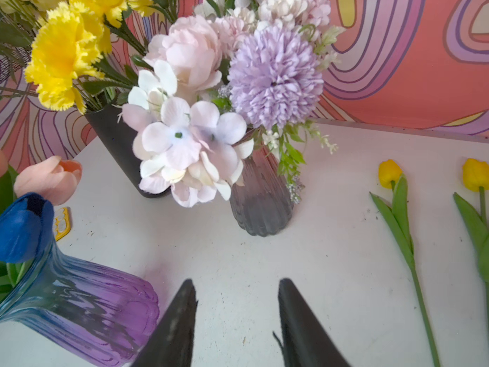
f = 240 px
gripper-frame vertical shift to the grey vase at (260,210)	down by 5 in
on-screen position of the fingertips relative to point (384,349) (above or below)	above
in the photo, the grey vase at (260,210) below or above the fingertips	above
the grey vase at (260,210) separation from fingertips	10 in
